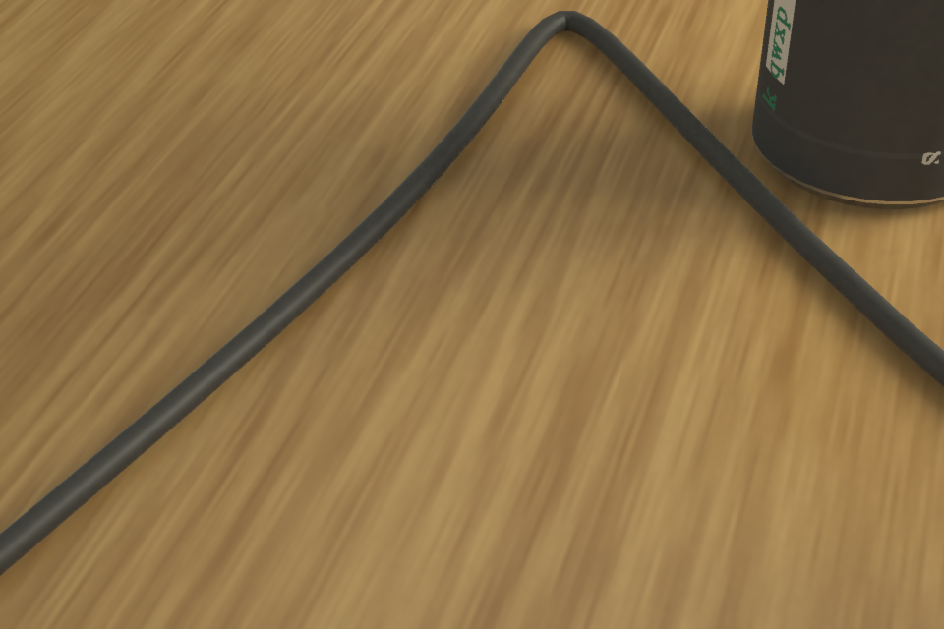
**Question:** So how far is the spot at x=64, y=119 from the spot at x=869, y=201? In cm, please. Tell me briefly.
**Answer:** Around 22.6 cm, point to point.

**Question:** The spot at x=64, y=119 vs the spot at x=469, y=344, which is nearer the lens? Tell me briefly.
**Answer:** That would be the spot at x=469, y=344.

**Question:** depth of the spot at x=939, y=166
In cm, please. Tell me briefly.
**Answer:** That's 43.2 cm.

**Question:** If I drew a straight line from the spot at x=171, y=399 to the spot at x=469, y=344, how long would it be? In cm, please. Tell me briefly.
**Answer:** My estimate is 7.2 cm.

**Question:** Estimate how far from the lens the spot at x=308, y=340 is. In cm, please. Tell me briefly.
**Answer:** I'd say 39.2 cm.

